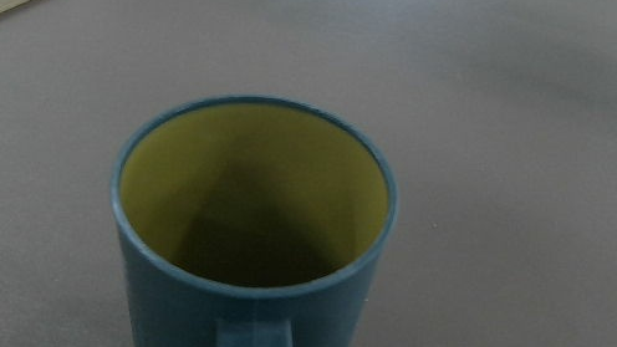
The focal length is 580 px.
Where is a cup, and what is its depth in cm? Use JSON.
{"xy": [253, 203], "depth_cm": 21.6}
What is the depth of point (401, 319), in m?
0.25
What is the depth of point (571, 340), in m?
0.25
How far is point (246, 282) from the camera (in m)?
0.23
